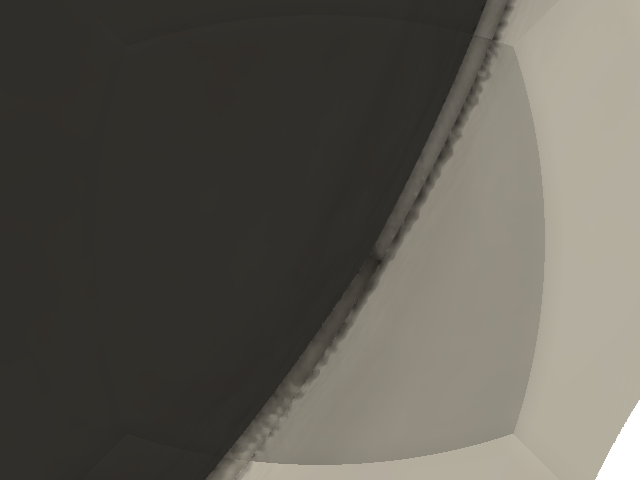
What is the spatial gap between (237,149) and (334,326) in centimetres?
195.0

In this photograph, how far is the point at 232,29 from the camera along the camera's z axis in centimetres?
10.2

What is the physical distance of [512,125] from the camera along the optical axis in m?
0.068

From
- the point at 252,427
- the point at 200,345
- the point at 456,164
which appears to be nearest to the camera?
the point at 456,164

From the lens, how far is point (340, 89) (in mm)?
237

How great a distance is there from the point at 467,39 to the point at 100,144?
5.342 feet

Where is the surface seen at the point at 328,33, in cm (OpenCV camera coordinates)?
(0.6, -14.6, 16.6)

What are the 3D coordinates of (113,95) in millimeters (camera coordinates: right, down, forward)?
(-73, -51, 74)

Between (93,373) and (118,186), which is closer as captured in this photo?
(118,186)

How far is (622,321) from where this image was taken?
0.42 inches

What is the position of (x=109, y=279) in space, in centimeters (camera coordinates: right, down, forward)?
(-10.5, 2.0, 11.5)

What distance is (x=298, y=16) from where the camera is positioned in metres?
0.131

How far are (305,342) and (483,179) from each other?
4.948ft

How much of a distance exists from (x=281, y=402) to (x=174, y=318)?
1591 mm

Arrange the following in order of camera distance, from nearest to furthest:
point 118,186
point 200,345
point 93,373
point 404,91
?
point 118,186
point 93,373
point 200,345
point 404,91

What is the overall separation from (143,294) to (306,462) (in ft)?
0.424

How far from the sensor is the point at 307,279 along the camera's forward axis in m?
0.573

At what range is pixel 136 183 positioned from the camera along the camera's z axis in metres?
0.107

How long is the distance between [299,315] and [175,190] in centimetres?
64.9

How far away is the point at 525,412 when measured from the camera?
0.051 ft

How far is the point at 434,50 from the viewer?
50.8cm

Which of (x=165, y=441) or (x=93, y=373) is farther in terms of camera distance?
(x=165, y=441)

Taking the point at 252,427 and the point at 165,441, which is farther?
the point at 252,427
